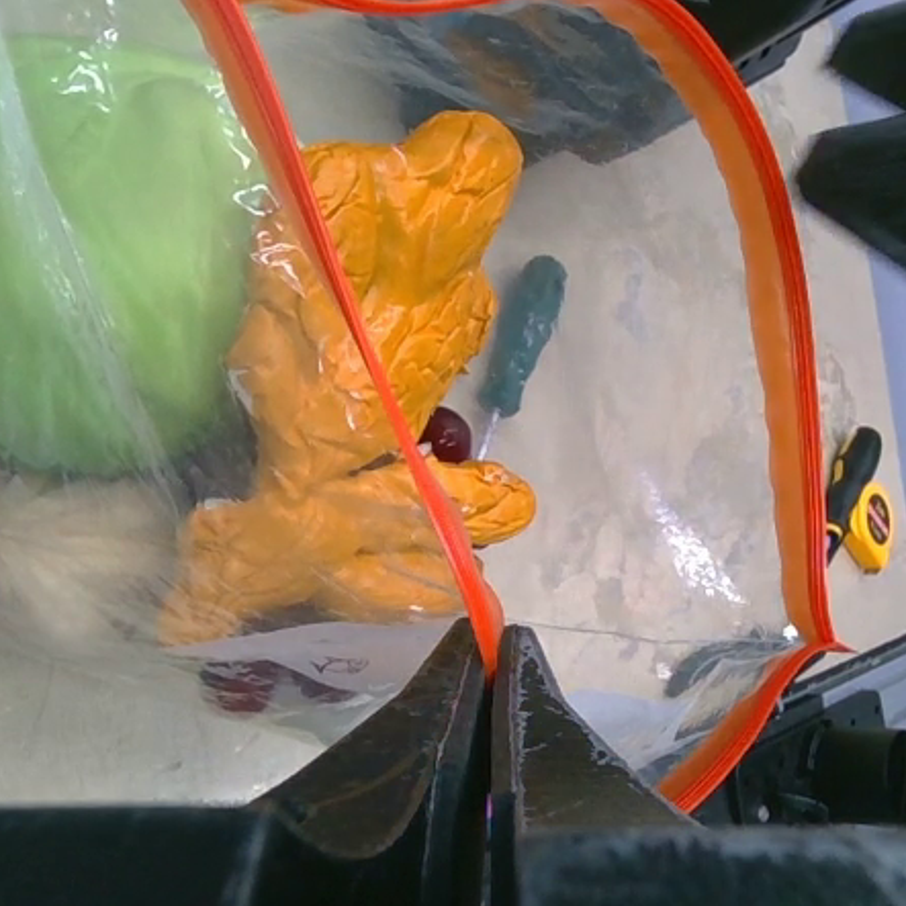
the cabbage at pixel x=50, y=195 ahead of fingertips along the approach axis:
0.067 m
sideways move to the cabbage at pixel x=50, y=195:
Left: 0.083 m
